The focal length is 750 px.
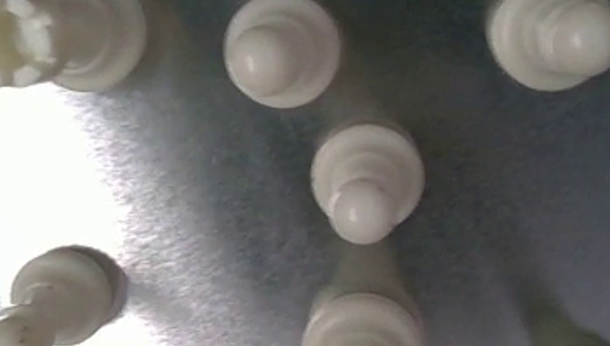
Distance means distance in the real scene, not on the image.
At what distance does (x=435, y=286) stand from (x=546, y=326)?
1.9 cm

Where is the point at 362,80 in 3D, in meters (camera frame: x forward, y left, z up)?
(0.112, -0.009, 0.013)

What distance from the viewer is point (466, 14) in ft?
0.358

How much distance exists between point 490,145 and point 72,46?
2.40 inches

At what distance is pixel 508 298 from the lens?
0.387 feet

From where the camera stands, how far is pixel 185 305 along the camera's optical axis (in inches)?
4.84

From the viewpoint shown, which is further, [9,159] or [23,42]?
[9,159]

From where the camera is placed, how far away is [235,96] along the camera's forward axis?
11.4 cm

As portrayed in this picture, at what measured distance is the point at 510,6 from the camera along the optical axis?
103 mm

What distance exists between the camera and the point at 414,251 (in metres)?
0.117

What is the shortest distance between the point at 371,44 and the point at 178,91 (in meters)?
0.030

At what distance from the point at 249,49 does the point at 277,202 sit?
0.030 m

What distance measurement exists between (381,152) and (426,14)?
0.021 meters

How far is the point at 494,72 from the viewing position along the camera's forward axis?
11.1cm

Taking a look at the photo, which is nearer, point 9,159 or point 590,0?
point 590,0

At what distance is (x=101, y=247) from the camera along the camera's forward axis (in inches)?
4.79

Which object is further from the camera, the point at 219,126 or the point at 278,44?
the point at 219,126

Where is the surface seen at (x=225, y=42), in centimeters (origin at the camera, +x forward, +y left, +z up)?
(11.3, 1.2, 1.9)

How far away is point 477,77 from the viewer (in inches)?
4.36

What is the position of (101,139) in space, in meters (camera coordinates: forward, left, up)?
(0.118, 0.032, 0.005)
